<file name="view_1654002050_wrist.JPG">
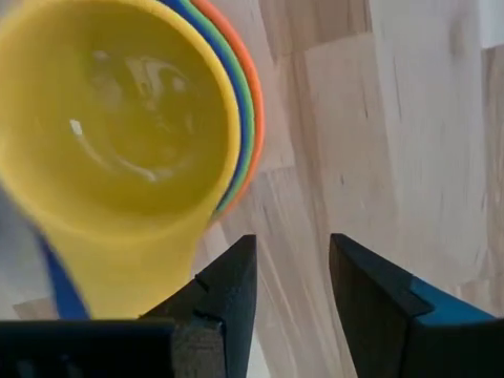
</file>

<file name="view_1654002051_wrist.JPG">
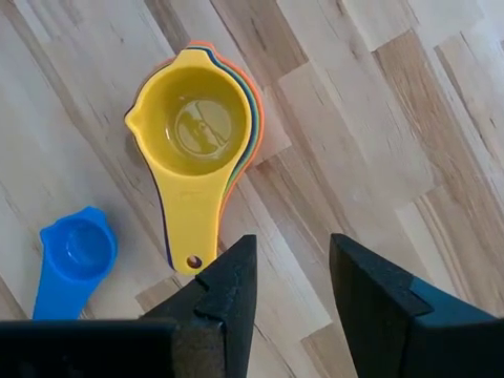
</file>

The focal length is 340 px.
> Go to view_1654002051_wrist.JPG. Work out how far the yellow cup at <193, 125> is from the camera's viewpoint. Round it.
10 in.
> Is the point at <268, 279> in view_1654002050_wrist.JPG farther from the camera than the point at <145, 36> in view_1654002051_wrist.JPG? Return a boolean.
False
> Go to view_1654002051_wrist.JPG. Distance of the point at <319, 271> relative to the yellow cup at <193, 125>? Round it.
6 in.
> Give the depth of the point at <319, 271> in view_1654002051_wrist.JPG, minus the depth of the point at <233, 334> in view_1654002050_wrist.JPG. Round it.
8 in.
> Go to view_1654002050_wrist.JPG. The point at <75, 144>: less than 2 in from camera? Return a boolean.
False
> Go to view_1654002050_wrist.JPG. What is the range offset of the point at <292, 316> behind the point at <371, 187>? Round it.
1 in.
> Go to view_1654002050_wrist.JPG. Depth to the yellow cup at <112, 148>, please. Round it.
5 in.
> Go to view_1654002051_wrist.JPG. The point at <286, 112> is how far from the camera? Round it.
11 in.
